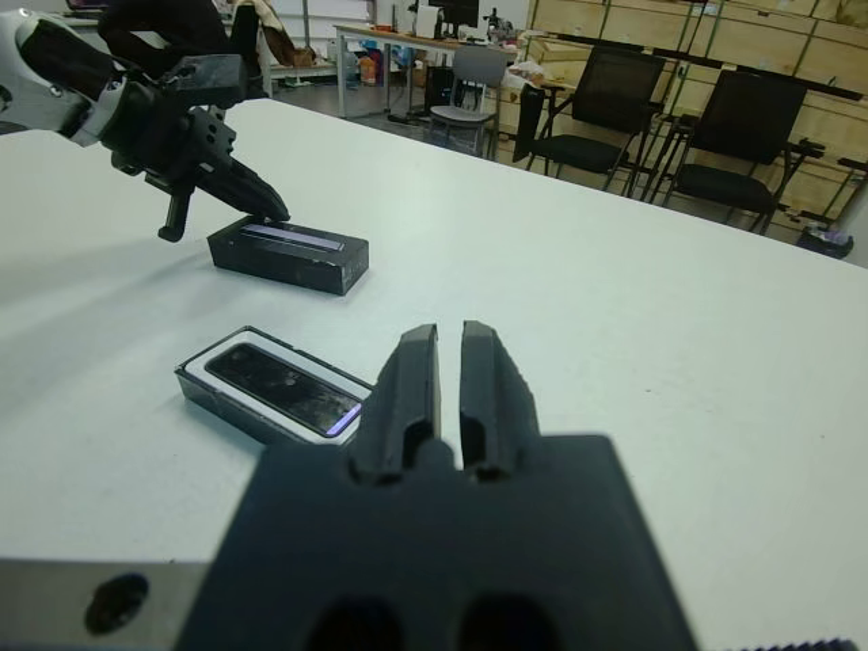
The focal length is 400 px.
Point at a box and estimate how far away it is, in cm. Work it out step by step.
Position in the image: (312, 258)
Edges: (210, 236), (365, 270)
Span in the image = √((365 - 210)² + (270 - 236)²) = 159 px
Actual span ≈ 12.6 cm
Depth = focal length · actual span / span in the image = 400 · 12.6 / 159 = 31.7 cm
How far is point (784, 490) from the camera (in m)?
0.220
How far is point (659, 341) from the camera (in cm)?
31.8
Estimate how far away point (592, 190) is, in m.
0.594
